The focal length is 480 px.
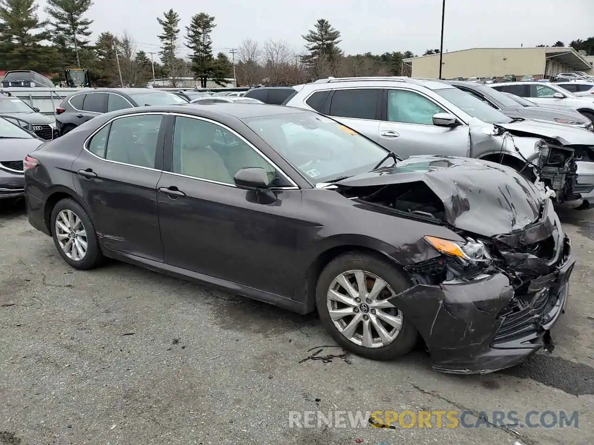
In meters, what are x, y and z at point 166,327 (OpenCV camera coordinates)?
(-1.01, 0.81, 3.68)

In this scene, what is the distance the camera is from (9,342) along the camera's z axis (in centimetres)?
349

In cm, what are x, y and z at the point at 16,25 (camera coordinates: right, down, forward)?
(-2976, -2098, 5053)

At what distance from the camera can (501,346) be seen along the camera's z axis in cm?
277

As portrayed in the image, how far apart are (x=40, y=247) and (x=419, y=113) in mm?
5226

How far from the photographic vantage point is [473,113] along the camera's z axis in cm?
676

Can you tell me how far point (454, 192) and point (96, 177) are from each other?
314cm

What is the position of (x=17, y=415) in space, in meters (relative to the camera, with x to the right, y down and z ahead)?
(-1.58, 1.10, 2.70)

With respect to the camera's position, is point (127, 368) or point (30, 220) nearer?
point (127, 368)

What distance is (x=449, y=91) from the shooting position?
7.14 meters

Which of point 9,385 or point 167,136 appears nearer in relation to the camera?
point 9,385

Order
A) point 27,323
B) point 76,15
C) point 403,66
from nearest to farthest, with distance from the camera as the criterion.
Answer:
point 27,323 < point 76,15 < point 403,66

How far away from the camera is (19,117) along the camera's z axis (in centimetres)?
1288

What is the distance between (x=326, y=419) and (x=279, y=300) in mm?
1026

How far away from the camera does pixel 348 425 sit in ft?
8.43

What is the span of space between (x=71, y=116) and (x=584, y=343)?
11875 millimetres

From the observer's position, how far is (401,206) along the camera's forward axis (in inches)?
126

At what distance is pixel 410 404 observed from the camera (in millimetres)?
2719

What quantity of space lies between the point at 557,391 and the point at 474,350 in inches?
22.1

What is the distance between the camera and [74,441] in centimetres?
249

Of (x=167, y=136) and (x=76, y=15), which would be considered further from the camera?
(x=76, y=15)

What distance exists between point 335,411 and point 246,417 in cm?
50

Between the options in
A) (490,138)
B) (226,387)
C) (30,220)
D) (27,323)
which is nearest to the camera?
(226,387)
